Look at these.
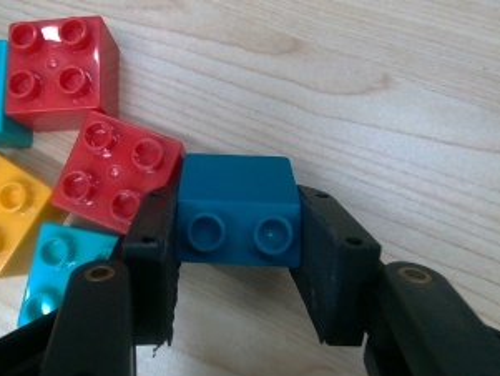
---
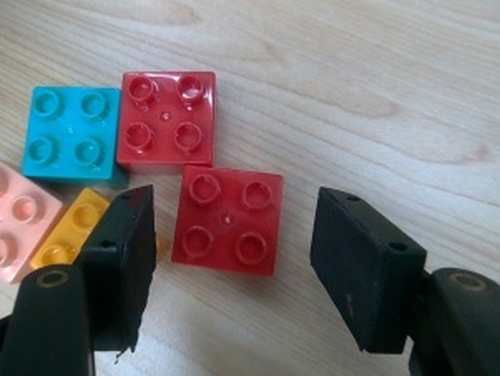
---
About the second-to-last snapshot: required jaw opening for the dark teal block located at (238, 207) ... 0.028 meters
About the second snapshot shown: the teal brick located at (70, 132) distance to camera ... 0.121 meters
